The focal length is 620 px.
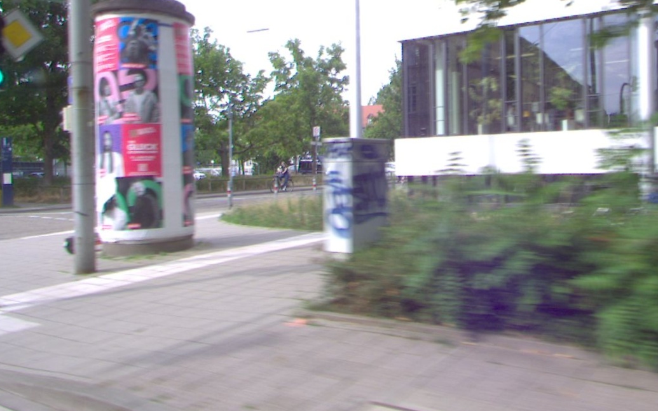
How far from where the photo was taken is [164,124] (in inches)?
421

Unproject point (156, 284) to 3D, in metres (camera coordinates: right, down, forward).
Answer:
(-2.09, 0.92, 8.21)

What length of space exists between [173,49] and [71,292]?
4418 millimetres

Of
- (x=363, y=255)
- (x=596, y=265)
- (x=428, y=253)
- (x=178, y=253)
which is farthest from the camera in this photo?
(x=178, y=253)

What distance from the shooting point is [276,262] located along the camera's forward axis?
9180mm

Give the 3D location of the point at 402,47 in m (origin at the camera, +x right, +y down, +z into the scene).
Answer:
(2.43, -5.02, 20.32)

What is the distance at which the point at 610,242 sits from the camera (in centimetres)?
444

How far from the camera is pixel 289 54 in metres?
47.0

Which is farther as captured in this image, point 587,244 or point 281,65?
point 281,65

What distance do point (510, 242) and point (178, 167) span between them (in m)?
7.55

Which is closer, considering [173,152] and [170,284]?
[170,284]

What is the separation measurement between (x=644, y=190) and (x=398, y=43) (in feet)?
52.0

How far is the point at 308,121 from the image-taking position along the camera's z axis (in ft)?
152

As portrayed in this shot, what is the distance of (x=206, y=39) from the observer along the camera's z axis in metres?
41.3

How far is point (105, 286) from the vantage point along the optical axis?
27.2ft

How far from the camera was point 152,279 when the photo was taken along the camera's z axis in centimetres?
854

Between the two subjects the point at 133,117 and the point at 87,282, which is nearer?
the point at 87,282

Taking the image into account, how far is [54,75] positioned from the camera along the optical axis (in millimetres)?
30093

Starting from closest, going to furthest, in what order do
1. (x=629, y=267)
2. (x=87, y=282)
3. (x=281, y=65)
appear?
(x=629, y=267) → (x=87, y=282) → (x=281, y=65)

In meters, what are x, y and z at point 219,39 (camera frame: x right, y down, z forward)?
(-6.67, -9.86, 39.43)

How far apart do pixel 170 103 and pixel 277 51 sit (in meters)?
38.4

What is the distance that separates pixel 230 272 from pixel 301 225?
527cm

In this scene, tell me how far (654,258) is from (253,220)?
11481 mm
